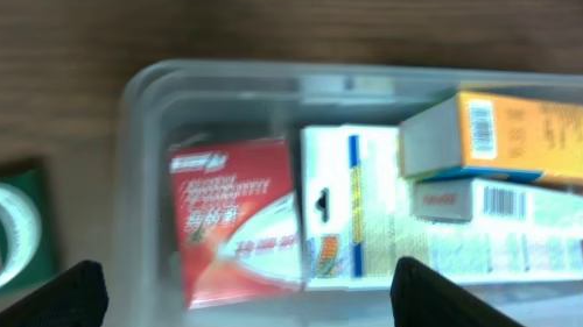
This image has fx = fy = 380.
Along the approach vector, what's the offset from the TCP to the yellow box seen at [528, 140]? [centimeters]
Around 10.6 cm forward.
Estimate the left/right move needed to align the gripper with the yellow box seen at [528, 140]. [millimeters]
Close to 151 mm to the right.
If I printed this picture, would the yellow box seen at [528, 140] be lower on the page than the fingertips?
No.
